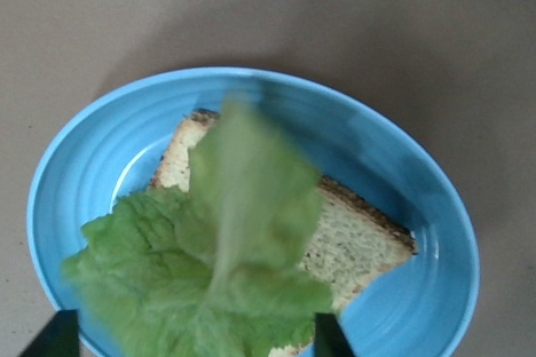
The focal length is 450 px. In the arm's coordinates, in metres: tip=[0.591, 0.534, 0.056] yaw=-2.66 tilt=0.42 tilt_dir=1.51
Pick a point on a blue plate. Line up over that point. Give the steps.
Blue plate: pixel (408, 320)
Going straight down, the gripper lands at: (207, 306)
Gap right in the picture ≈ 0.082 m
Gap up in the picture ≈ -0.022 m
Picture right, in the arm's axes = (cos(yaw), sin(yaw)) = (cos(-2.66), sin(-2.66)) = (-0.886, -0.463)
Picture up, in the arm's axes = (-sin(yaw), cos(yaw)) = (0.463, -0.886)
Move = gap right × picture right + gap up × picture up = 0.082 × (-0.886, -0.463) + (-0.022) × (0.463, -0.886) = (-0.083, -0.018) m
Target = tip + move = (0.591, 0.534) + (-0.083, -0.018) = (0.508, 0.516) m
Distance to move = √((-0.083)² + (-0.018)²) = 0.085 m
Lined up already (within 0.02 m)? 0.085 ≥ 0.02, so no
